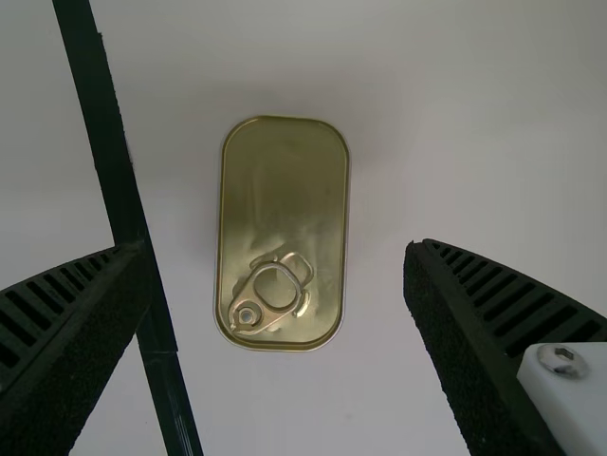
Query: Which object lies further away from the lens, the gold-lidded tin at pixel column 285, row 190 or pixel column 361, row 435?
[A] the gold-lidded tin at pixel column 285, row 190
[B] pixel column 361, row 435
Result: [B]
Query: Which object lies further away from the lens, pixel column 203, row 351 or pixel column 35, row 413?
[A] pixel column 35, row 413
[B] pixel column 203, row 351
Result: [B]
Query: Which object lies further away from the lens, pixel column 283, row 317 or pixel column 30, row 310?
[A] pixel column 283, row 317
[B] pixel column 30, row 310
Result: [A]
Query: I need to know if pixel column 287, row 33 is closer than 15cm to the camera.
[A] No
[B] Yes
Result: [A]
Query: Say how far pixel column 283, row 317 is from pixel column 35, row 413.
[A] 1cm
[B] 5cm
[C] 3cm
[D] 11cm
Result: [D]
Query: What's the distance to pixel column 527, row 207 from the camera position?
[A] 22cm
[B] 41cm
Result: [A]
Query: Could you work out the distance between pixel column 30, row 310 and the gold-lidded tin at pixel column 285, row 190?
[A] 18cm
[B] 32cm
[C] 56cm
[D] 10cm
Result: [D]
